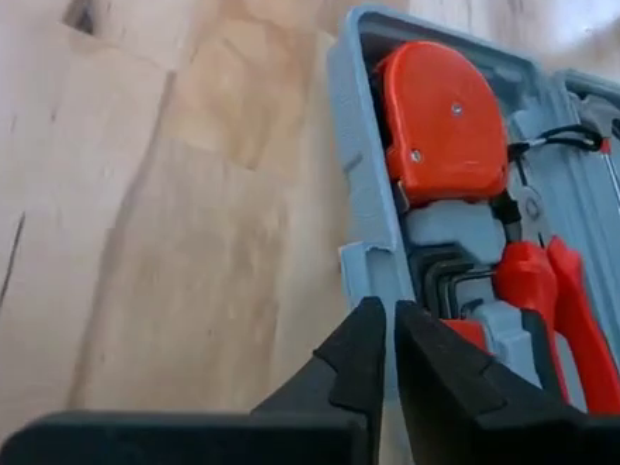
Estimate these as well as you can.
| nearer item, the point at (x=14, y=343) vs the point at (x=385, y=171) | the point at (x=14, y=343) |
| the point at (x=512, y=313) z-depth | 13.8 cm |
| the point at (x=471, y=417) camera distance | 5.5 cm |
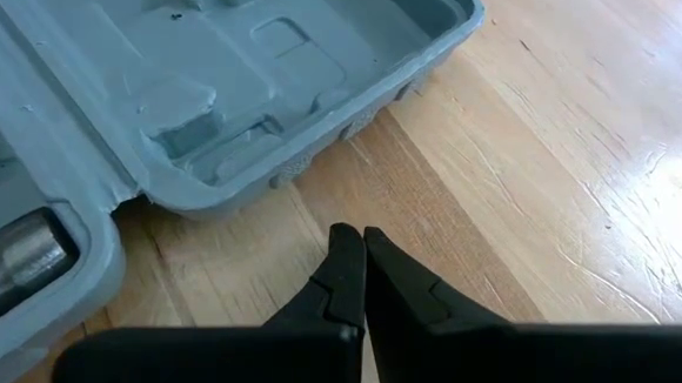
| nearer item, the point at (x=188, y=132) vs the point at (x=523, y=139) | the point at (x=188, y=132) |
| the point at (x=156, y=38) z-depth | 10.0 cm |
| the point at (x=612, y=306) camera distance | 11.8 cm |
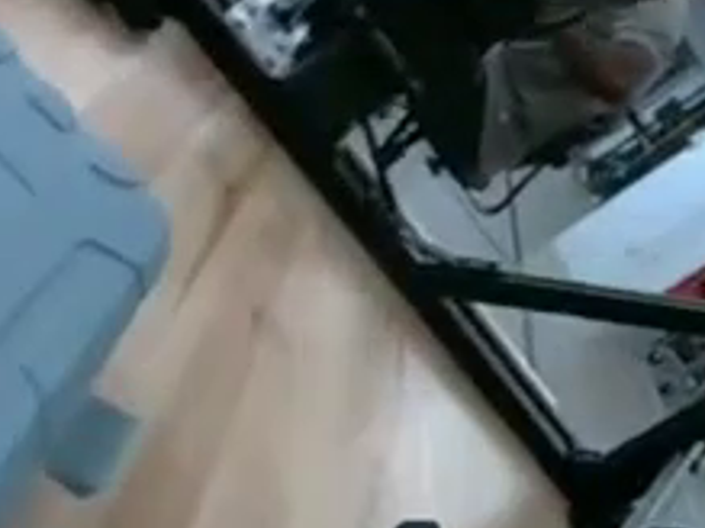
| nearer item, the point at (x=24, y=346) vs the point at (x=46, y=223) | the point at (x=24, y=346) |
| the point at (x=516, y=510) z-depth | 65.7 cm |
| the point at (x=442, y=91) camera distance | 68.7 cm |
